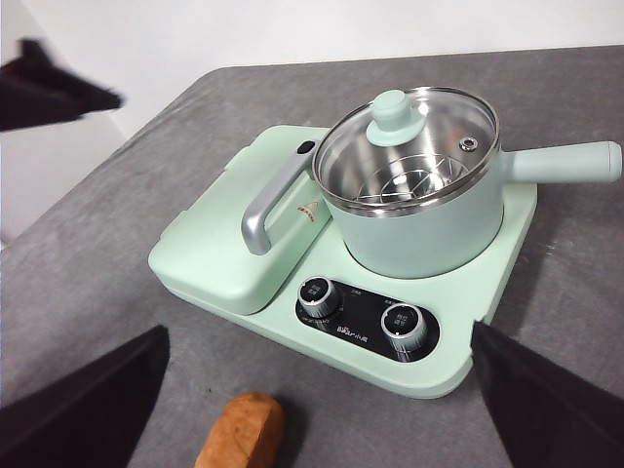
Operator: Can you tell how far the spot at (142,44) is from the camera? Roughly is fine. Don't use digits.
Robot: One hundred fourteen centimetres.
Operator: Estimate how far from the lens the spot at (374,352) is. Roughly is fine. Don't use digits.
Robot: Thirty-five centimetres.
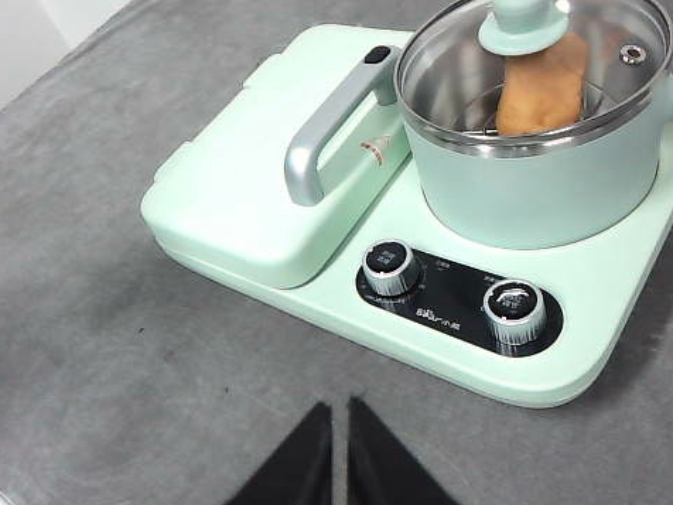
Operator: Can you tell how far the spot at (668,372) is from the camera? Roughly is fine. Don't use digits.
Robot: Thirty-eight centimetres.
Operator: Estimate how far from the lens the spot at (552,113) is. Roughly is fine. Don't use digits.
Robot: Thirty-eight centimetres.
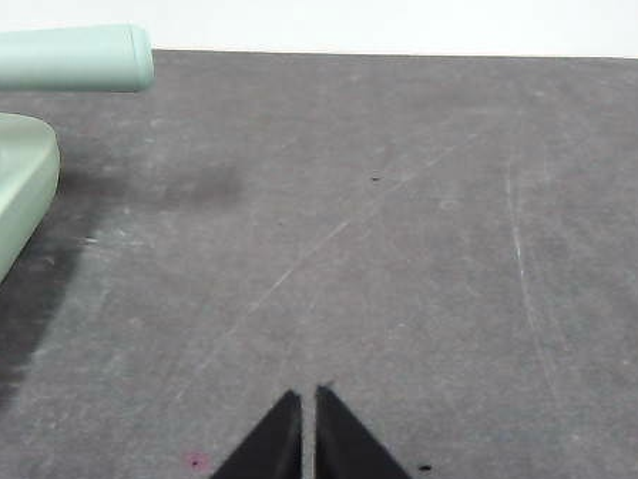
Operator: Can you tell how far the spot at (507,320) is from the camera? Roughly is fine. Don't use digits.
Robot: Thirty-three centimetres.
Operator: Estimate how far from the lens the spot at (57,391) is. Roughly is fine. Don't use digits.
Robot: Twenty-seven centimetres.
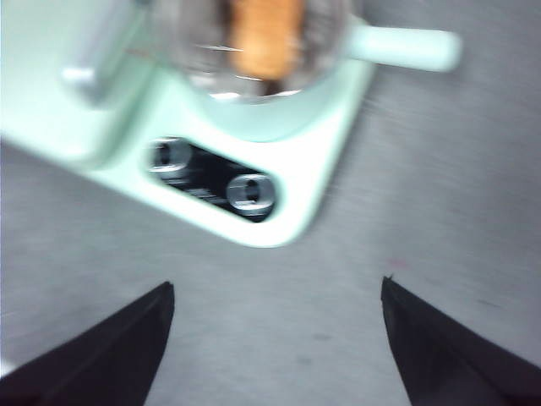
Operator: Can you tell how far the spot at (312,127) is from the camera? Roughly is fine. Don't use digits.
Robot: Thirty-six centimetres.
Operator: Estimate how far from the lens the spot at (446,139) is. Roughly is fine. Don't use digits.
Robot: Forty-one centimetres.
